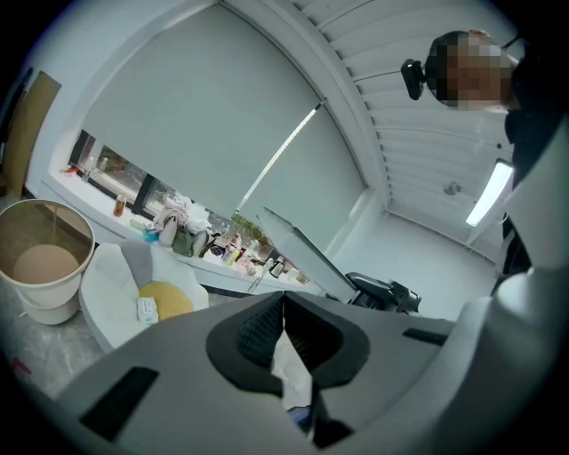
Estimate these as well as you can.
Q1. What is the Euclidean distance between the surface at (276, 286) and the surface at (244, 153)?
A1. 1.55 metres

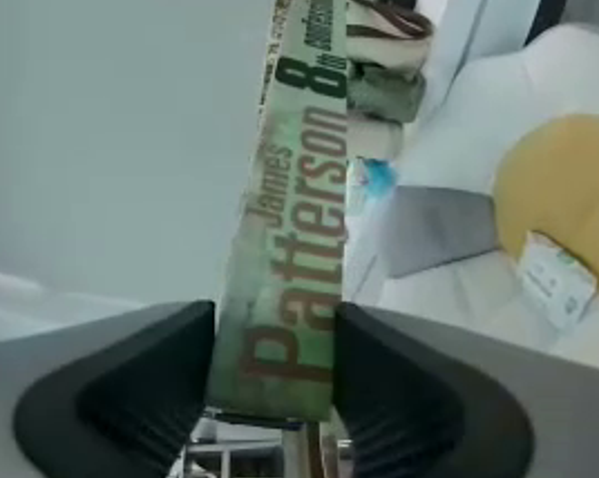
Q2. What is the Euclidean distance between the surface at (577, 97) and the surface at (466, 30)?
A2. 0.33 metres

